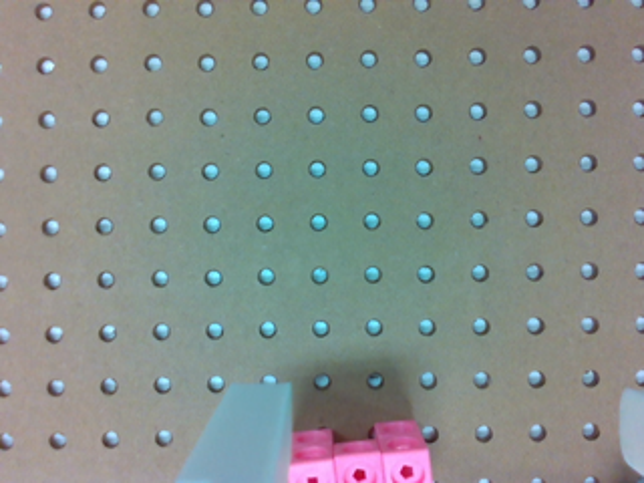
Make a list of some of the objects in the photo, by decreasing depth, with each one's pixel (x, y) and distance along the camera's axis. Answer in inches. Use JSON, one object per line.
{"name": "pink toy brick", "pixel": [401, 443], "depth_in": 10.4}
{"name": "pink toy brick", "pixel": [357, 461], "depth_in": 10.1}
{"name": "pink toy brick", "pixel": [312, 461], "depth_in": 10.0}

